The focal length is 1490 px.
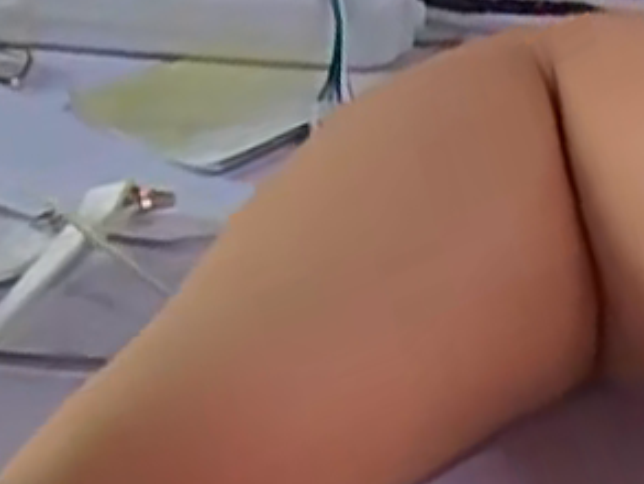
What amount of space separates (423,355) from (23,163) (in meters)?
0.192

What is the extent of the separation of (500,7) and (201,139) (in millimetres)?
174

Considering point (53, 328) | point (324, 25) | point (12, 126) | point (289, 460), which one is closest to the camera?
point (289, 460)

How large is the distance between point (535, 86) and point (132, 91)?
19.7 centimetres

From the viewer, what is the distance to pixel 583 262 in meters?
0.361

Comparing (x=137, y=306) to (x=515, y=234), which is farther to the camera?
(x=137, y=306)

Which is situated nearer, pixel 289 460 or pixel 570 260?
pixel 289 460

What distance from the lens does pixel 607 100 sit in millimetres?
371

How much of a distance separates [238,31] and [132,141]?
79 mm

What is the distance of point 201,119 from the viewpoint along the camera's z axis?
1.687 ft

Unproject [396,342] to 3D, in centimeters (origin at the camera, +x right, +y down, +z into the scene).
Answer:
(1.6, 2.1, 31.7)

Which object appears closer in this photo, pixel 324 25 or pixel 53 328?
pixel 53 328

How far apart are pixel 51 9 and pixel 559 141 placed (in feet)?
0.793

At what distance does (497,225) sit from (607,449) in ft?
0.205

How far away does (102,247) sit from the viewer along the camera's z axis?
0.425 metres

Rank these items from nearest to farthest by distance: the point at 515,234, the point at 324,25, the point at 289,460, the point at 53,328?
the point at 289,460 < the point at 515,234 < the point at 53,328 < the point at 324,25

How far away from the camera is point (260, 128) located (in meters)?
0.505

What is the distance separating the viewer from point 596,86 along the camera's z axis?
0.372 metres

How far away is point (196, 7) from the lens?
0.538 m

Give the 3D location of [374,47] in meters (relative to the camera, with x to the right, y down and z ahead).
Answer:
(0.019, -0.071, 0.544)

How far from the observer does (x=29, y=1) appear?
21.20 inches

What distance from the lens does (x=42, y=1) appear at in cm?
53.9

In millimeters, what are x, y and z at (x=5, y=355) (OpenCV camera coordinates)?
(-83, 30, 388)
